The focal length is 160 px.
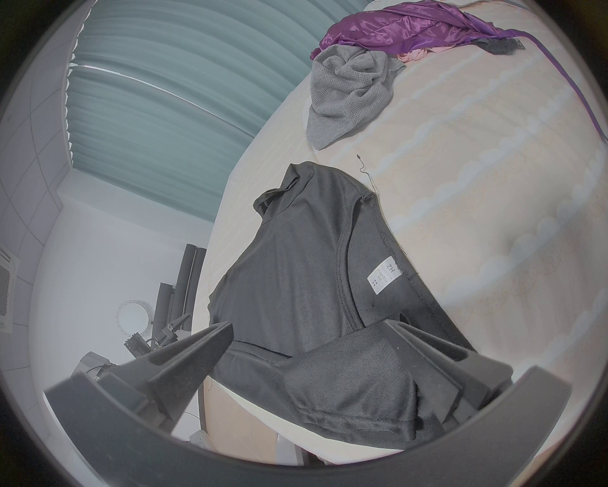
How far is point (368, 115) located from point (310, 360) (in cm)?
32.1

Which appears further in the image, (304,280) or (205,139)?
(205,139)

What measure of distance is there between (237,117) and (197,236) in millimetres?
1802

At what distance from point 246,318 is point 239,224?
340 millimetres

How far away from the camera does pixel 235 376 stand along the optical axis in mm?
269

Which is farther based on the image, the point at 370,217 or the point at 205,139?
the point at 205,139

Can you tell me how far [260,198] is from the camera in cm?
33.8

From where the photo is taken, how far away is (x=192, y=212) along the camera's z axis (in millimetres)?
2253

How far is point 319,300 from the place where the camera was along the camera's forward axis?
18.1 centimetres

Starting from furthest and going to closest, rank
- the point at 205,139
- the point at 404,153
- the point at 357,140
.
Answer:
the point at 205,139 → the point at 357,140 → the point at 404,153

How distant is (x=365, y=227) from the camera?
168 millimetres

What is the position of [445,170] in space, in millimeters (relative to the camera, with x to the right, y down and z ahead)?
(134, -69, 116)

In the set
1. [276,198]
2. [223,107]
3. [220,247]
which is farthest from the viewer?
[223,107]

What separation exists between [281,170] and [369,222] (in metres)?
0.313

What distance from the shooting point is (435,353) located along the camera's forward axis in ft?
0.153

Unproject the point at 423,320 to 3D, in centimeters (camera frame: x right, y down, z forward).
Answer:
(9.1, 5.8, 10.1)

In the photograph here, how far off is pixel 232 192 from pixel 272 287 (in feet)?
2.733

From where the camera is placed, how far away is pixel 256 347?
9.68 inches

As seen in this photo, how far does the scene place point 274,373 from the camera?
0.190 m

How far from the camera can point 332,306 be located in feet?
0.546

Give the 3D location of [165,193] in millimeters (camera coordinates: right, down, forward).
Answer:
(-1928, -697, 1805)

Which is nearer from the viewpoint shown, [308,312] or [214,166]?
[308,312]

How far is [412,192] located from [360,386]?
0.178m
